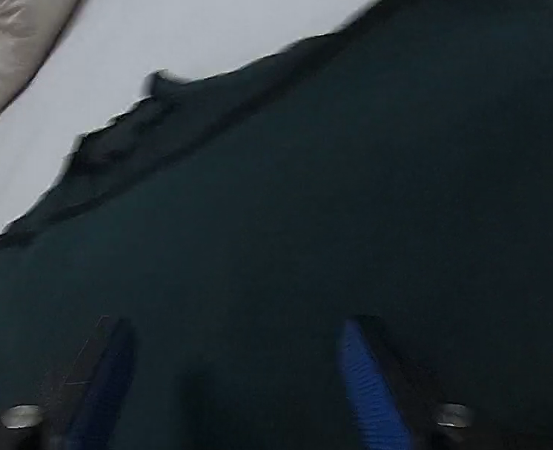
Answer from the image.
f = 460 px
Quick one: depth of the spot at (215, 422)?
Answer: roughly 5.1 inches
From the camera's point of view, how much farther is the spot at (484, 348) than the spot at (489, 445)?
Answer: roughly 1.2 inches
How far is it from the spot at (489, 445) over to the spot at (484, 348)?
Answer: roughly 1.3 inches
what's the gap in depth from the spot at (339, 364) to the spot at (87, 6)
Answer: roughly 15.3 inches
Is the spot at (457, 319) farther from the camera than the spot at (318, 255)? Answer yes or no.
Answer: no
